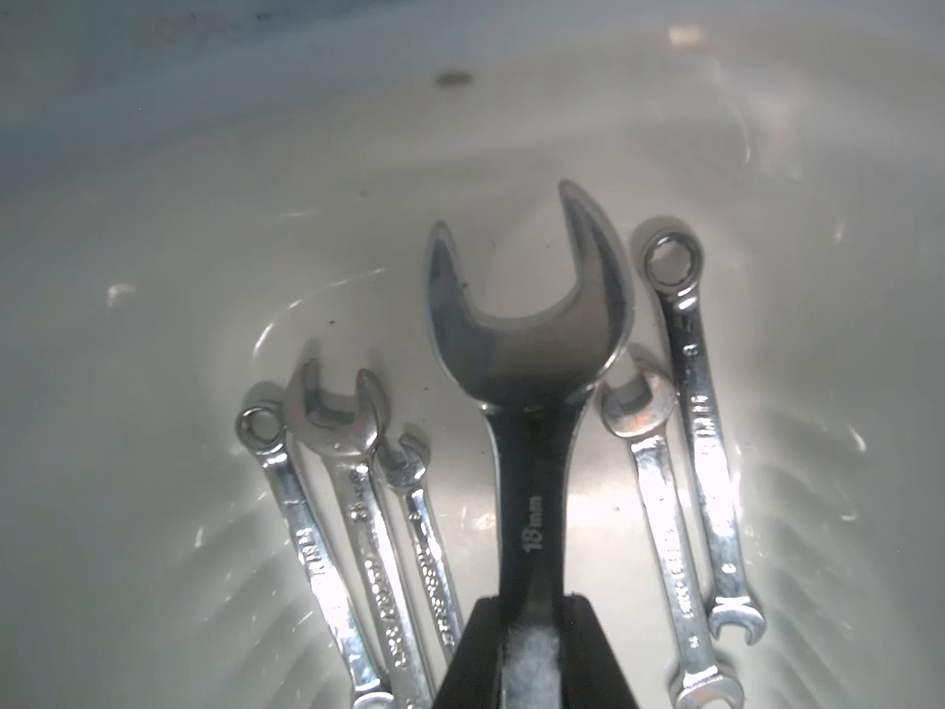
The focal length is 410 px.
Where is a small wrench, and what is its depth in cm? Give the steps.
Position in the image: (732, 604)
Edge pixels: (668, 231), (734, 624)
Size in the image = √((734 - 668)² + (624 - 231)²) = 399 px
True size ≈ 11.6 cm
Depth = focal length · true size / size in the image = 410 · 11.6 / 399 = 11.9 cm
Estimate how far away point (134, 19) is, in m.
0.089
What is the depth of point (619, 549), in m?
0.124
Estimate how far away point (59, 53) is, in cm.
9.1
